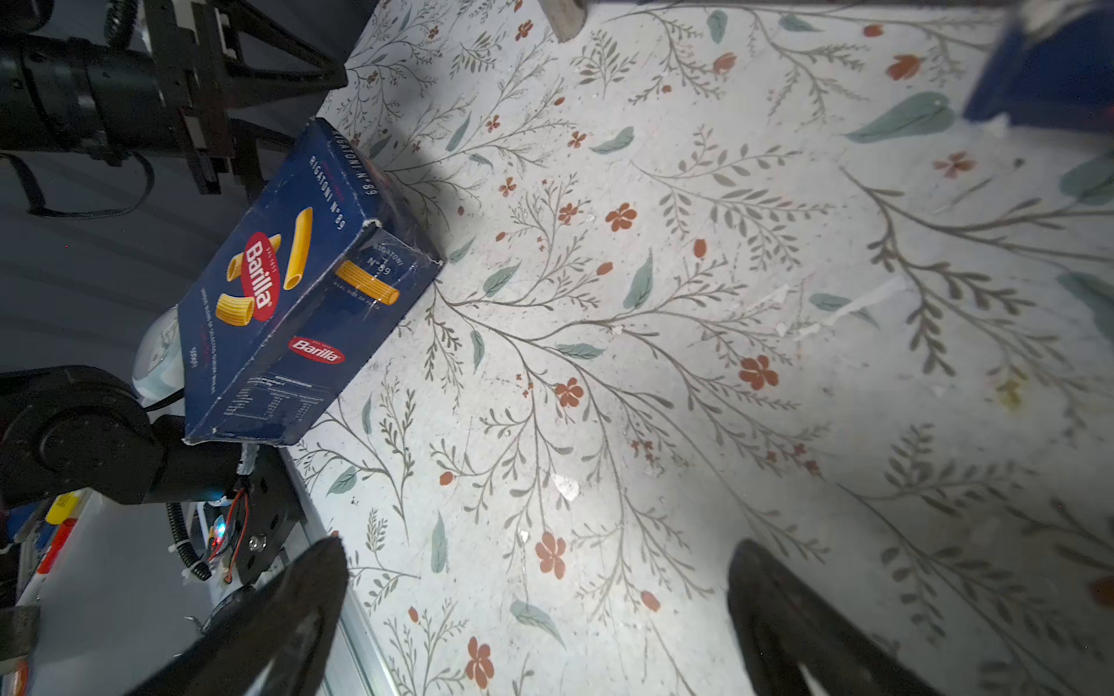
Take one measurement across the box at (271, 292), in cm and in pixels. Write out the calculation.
Physical size ≈ 15.0 cm
Opposite edges: (217, 253), (366, 361)
Size in pixels = sqrt((366 - 217)^2 + (361 - 253)^2) = 184 px
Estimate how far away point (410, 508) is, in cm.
24.1
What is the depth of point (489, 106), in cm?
30.8
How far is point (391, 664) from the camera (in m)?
0.22
